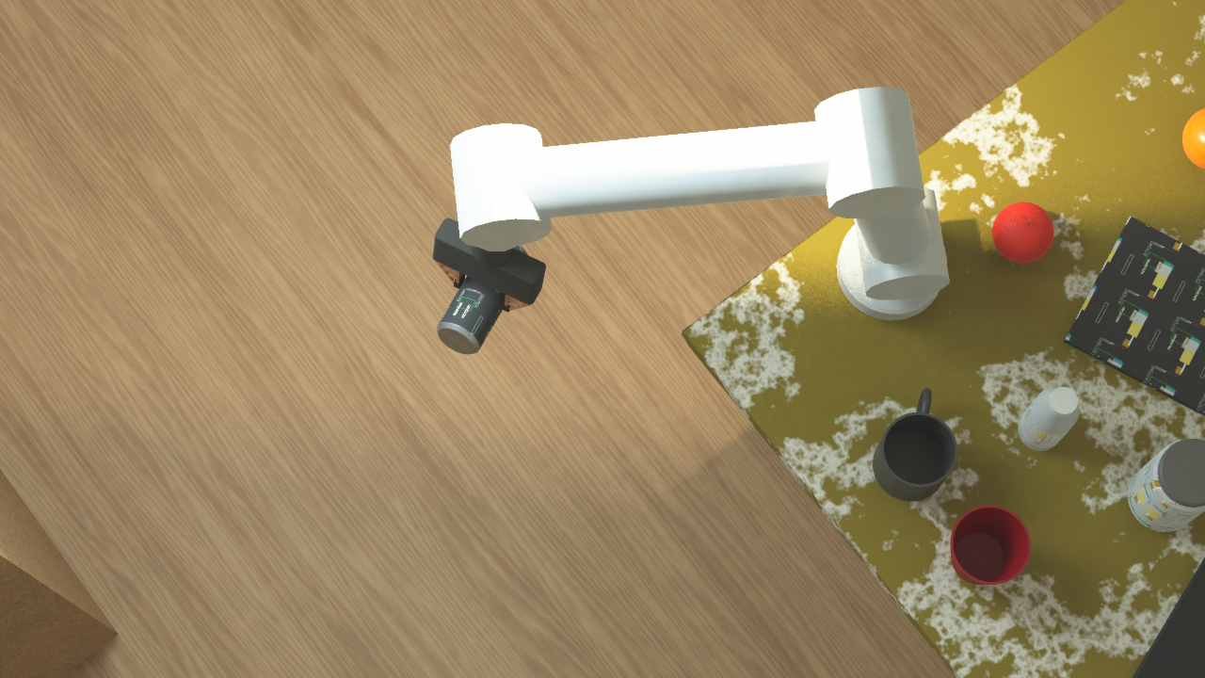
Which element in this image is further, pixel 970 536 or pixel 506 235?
pixel 970 536

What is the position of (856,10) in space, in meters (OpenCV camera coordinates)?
(0.379, -0.490, 3.463)

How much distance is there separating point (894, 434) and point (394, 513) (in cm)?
91.4

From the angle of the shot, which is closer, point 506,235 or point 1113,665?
point 506,235

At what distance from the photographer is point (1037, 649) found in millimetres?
2554

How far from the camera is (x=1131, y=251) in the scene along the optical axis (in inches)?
104.80

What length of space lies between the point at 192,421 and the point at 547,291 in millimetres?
540

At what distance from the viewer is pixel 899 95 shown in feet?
7.33

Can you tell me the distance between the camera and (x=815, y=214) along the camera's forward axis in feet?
11.09

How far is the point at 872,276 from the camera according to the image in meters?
2.54

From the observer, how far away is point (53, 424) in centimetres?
329.8

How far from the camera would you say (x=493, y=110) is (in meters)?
3.42

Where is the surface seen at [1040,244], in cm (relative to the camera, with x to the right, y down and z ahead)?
(49.5, -10.7, 261.7)

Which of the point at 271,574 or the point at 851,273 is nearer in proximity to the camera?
the point at 851,273

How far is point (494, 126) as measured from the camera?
2344 mm

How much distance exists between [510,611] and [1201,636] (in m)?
1.04

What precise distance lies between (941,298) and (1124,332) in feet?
0.69
